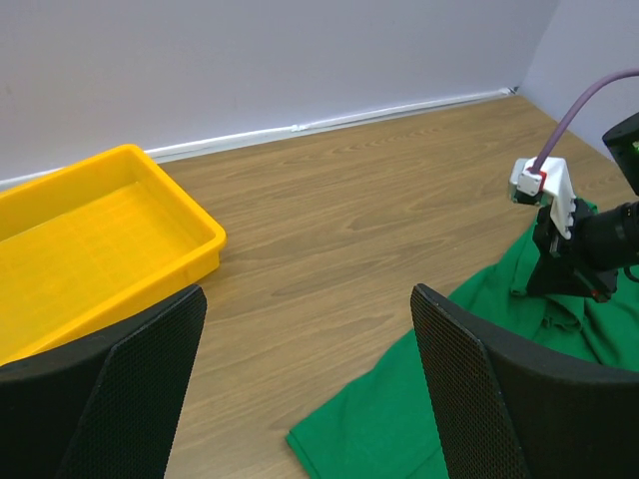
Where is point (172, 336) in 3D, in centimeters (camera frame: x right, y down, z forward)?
(-4.6, 2.8, 11.9)

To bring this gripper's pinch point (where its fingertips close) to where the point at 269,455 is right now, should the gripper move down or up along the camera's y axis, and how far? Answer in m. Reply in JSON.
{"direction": "down", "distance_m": 0.186}

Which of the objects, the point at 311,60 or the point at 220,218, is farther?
the point at 311,60

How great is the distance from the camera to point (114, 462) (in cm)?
8.6

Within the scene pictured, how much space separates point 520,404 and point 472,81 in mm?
926

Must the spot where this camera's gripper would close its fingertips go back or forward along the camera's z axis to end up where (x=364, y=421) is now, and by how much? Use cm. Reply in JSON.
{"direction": "forward", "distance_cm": 24.8}

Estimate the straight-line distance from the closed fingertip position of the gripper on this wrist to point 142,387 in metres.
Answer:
0.068

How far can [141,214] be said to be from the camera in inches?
21.90

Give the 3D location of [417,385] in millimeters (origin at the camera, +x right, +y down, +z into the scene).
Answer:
(104, 154, 426)

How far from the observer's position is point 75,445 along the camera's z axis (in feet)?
0.239

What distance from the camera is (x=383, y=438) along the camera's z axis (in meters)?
0.388

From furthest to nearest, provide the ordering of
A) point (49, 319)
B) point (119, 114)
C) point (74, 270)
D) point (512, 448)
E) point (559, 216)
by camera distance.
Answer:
point (119, 114) > point (74, 270) > point (49, 319) > point (559, 216) > point (512, 448)

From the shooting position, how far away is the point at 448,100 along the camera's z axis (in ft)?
2.788

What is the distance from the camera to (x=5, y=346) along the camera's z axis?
42.0 centimetres

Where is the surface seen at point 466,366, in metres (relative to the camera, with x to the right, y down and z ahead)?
(0.035, 0.030, 0.094)

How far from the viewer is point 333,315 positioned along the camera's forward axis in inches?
18.74

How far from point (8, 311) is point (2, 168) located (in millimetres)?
272

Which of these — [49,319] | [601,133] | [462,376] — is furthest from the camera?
[601,133]

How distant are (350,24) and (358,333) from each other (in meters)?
0.509

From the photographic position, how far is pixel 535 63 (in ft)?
2.846

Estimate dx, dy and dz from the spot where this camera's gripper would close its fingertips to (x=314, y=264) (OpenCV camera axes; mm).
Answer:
(-6, 10, 374)

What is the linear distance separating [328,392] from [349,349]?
0.056 metres

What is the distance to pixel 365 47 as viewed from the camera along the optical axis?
0.690 metres

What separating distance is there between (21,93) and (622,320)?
85.0 centimetres

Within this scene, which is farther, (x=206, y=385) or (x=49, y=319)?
(x=49, y=319)

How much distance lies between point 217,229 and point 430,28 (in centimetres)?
55.8

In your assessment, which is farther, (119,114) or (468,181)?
(468,181)
